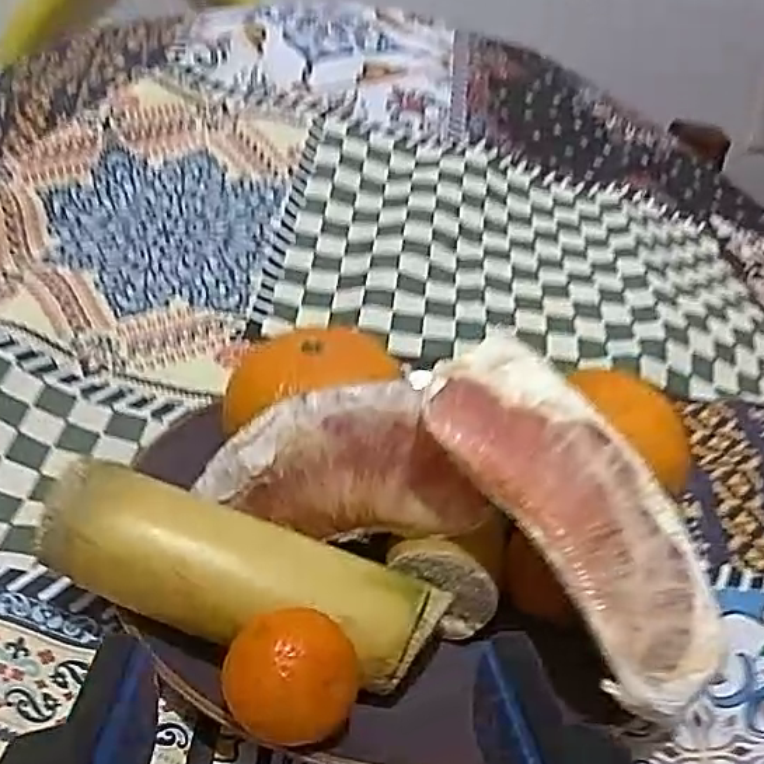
### If the robot picked up the small mandarin at (290, 674), which way would it have to carry it in the image to reach the banana at (222, 550), down or up?
up

### From what you can see, is the small mandarin at (290, 674) too wide to fit between fingers opened to 0.02 metres?
yes

### Where the dark plate at (431, 725) currently is, that's where the banana at (222, 550) should go; what's the move in the camera's left/right, up/down and forward/back directions? Answer in metres. Roughly is fine. Positive means right and down and forward.
(0.06, 0.05, 0.00)

### When the dark plate at (431, 725) is moved to the small mandarin at (290, 674), does it go right or left in the photo?
left

### To end up at the banana at (222, 550), does the patterned cloth at (457, 237) have to move farther from the camera or closer to it?
closer

### Hey, can you tell me whether the small mandarin at (290, 674) is closer to the camera or farther from it than the patterned cloth at (457, 237)?
closer

### To put the banana at (222, 550) where the patterned cloth at (457, 237) is, should it go right or left in the photo?
right

### On the screen, to get to the dark plate at (431, 725), which vertical direction does the patterned cloth at (457, 237) need to take?
down

